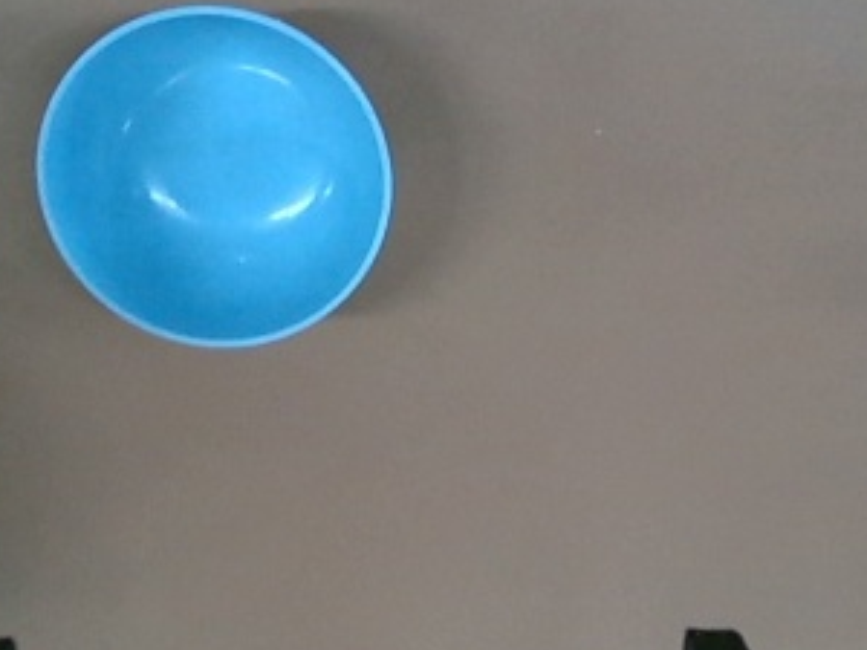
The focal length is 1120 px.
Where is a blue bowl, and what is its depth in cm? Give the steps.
Pixel: (215, 177)
Edge pixels: (36, 177), (394, 177)
Size in pixels = 394 - 36 = 358 px
Actual size ≈ 13.7 cm
Depth = focal length · actual size / size in pixels = 1120 · 13.7 / 358 = 42.9 cm
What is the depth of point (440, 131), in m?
0.48
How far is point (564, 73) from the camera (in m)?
0.47
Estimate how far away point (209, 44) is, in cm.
44.4
